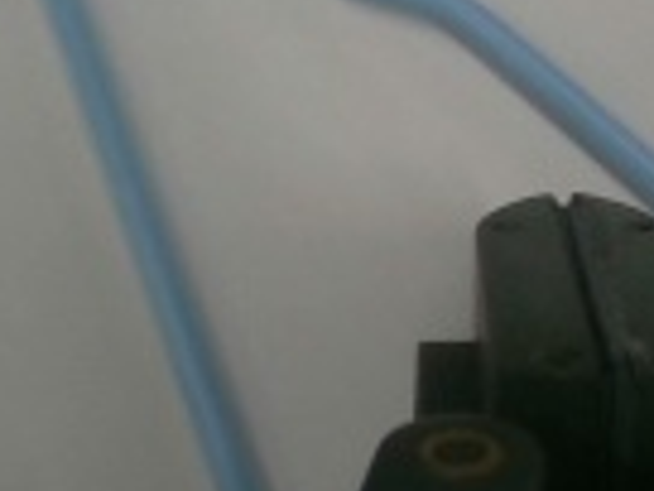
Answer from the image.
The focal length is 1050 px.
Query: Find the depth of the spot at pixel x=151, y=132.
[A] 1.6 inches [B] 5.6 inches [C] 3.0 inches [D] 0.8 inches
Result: B
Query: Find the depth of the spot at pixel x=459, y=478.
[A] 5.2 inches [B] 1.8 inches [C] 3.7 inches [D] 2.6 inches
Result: D
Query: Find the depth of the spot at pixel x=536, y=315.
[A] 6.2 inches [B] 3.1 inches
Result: B
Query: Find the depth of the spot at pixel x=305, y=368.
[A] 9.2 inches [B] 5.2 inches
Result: B
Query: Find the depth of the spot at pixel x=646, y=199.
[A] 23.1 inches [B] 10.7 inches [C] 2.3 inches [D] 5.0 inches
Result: D
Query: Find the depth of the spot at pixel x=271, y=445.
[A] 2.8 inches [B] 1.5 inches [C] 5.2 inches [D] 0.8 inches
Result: C
